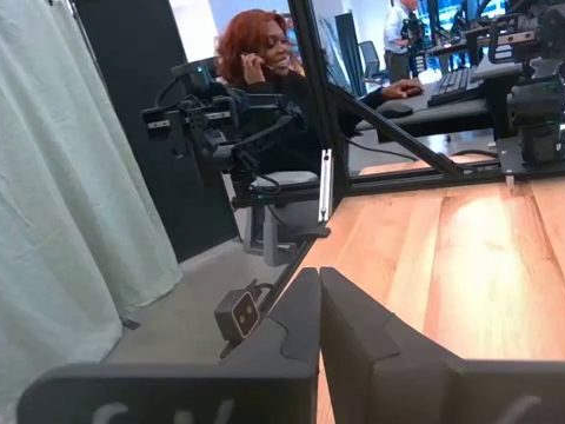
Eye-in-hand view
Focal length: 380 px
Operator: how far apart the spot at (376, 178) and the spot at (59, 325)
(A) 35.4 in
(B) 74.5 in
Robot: B
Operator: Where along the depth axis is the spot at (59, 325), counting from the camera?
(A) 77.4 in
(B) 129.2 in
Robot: A
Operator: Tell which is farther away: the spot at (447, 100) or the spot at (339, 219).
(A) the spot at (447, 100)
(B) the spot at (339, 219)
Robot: A
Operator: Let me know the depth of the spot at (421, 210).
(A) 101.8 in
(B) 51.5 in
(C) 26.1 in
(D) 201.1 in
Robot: C
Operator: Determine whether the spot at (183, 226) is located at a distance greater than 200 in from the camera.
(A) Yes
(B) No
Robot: B
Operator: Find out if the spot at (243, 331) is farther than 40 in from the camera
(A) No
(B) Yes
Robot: A
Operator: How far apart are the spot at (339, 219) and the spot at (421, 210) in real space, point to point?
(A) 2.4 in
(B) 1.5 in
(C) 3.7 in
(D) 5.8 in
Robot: D
